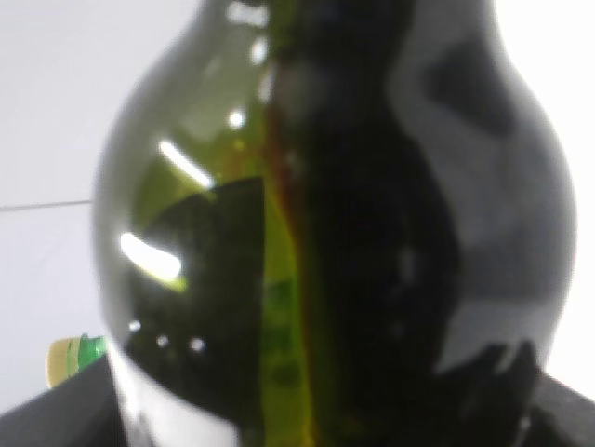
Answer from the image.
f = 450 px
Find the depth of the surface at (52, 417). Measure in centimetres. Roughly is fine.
7 centimetres.
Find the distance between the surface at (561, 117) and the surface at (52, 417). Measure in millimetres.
191 millimetres.
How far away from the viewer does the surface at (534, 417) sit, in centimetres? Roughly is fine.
7 centimetres.
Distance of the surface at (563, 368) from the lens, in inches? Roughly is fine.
7 inches.
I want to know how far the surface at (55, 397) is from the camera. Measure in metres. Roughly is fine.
0.07 metres.
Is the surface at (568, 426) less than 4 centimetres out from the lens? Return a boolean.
False
